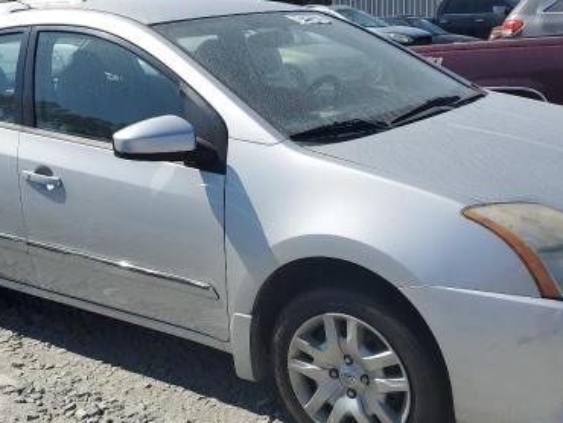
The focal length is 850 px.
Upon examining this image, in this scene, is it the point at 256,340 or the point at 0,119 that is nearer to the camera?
the point at 256,340

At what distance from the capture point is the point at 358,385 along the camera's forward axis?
301 centimetres

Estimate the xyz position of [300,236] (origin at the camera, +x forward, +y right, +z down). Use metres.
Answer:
(2.95, 0.07, 0.09)

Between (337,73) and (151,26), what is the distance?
2.75 ft

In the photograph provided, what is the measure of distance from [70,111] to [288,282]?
1360mm

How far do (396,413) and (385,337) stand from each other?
302 millimetres

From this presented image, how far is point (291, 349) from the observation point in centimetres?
312

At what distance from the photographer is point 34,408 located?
12.1ft

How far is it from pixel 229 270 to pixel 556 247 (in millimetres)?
1197

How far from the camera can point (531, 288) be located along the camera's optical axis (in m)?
2.61

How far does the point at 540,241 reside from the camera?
8.68ft

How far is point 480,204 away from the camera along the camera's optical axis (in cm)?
275

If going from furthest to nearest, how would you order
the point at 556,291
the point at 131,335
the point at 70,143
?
the point at 131,335
the point at 70,143
the point at 556,291

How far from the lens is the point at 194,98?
3.33m

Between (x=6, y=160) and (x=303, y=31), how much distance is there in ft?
4.96

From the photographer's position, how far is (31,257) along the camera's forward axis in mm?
3987

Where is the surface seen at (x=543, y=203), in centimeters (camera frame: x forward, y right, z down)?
(277, 85, -3)

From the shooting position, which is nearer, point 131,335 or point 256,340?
point 256,340

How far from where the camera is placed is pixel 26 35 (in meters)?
4.04

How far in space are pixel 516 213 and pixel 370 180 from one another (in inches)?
19.5

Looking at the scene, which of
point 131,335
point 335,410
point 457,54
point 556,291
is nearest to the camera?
point 556,291

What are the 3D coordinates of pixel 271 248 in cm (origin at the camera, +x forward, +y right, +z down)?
(304, -4, 13)
